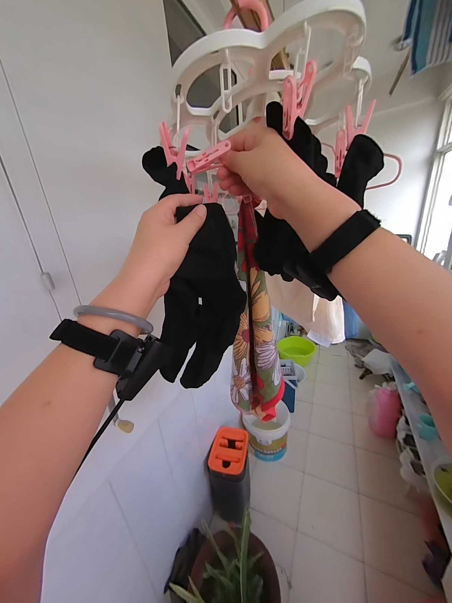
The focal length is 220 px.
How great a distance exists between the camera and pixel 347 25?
180 millimetres

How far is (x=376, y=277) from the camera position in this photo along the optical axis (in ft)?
0.601

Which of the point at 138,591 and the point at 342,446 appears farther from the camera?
the point at 342,446

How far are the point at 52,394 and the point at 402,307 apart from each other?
0.281 meters

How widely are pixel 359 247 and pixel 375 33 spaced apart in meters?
2.023

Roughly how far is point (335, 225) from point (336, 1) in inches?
6.23

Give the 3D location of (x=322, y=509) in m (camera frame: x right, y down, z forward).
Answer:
(0.551, 1.190, 1.263)

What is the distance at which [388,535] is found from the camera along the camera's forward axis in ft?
3.756

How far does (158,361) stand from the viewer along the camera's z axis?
0.843ft

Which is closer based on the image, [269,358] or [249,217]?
[249,217]

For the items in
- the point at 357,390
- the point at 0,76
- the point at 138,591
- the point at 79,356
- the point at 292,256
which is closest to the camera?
the point at 79,356

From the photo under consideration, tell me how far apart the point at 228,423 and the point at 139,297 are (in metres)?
1.665

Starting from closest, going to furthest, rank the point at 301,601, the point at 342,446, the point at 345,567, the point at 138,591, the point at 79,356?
the point at 79,356, the point at 138,591, the point at 301,601, the point at 345,567, the point at 342,446

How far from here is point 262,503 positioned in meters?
1.299

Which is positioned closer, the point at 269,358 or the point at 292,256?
the point at 292,256

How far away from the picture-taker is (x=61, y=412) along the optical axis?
167mm

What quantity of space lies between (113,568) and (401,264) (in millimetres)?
1032

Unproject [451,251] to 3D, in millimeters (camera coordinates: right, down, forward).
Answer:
(1966, -439, 1927)

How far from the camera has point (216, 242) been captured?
262mm

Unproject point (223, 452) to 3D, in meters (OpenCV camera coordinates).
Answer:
(-0.014, 0.757, 1.102)

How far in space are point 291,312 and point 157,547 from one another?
100.5 centimetres

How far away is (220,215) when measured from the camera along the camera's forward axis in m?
0.283

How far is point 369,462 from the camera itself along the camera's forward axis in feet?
4.684
